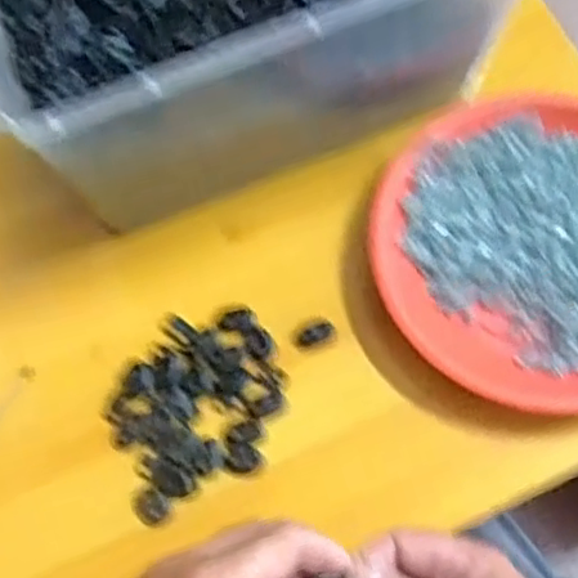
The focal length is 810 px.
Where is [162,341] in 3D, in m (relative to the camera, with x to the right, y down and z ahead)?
(-0.071, 0.031, 0.462)

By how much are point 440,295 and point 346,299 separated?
0.06 m

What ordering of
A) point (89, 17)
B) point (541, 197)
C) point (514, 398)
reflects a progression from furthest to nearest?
point (89, 17)
point (541, 197)
point (514, 398)

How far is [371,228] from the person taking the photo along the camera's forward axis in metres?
0.47

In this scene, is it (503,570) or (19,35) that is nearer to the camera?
(503,570)

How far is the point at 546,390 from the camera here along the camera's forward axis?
0.44 metres

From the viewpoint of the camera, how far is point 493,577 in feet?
1.13

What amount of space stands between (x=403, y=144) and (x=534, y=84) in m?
0.12

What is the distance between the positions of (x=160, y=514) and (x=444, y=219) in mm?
231

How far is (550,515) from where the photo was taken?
0.99 metres

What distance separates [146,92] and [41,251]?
0.16 meters

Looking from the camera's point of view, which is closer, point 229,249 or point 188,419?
point 188,419

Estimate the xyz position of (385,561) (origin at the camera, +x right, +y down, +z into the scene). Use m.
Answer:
(0.045, 0.128, 0.365)

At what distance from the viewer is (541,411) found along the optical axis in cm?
43.3

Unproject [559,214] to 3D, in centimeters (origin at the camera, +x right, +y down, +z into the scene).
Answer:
(15.9, -4.3, 47.4)

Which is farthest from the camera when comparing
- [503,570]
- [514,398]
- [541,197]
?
[541,197]

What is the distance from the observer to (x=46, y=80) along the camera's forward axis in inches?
18.56

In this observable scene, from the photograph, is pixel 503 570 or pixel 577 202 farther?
pixel 577 202

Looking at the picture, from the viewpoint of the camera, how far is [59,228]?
1.607ft

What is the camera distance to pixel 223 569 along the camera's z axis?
1.001ft

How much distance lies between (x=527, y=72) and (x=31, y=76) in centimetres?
30.8

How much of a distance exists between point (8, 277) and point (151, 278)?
0.08 metres

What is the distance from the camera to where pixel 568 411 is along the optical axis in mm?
434
